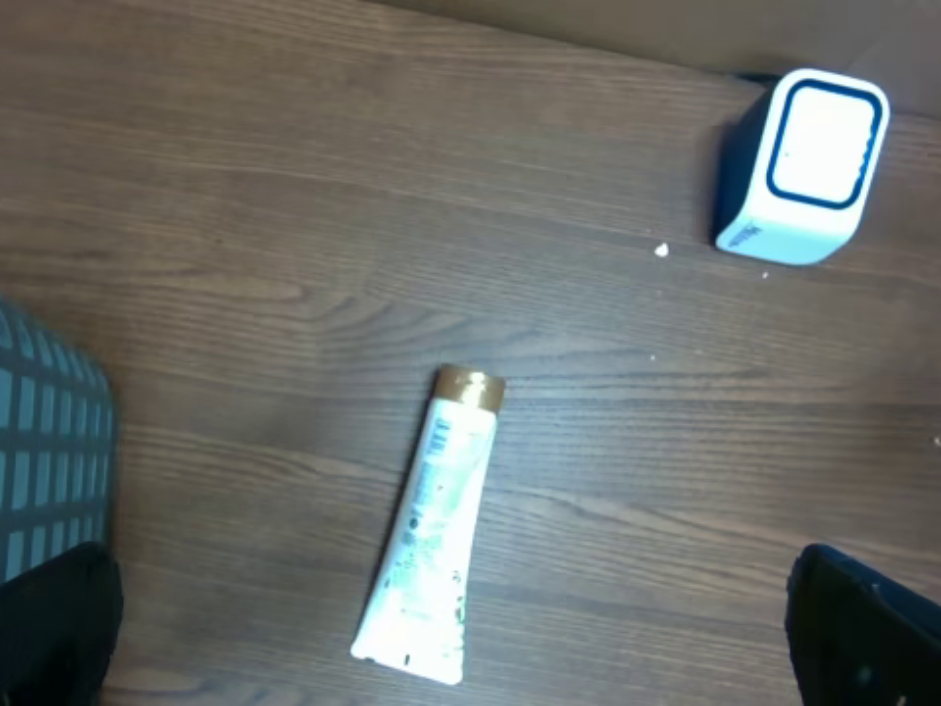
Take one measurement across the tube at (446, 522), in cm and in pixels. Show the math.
Actual size ~ 20.9 cm
Endpoints: (404, 669), (489, 377)
Apparent size = sqrt((489 - 404)**2 + (669 - 377)**2) = 304 px
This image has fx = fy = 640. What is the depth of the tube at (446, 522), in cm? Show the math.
Distance from the camera = focal length * actual size / apparent size = 640 * 20.9 / 304 = 44.0 cm
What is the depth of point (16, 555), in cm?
28.8
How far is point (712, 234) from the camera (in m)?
0.523
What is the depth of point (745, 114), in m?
0.509
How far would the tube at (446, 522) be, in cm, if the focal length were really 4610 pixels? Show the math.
Distance from the camera = focal length * actual size / apparent size = 4610 * 20.9 / 304 = 316.9 cm
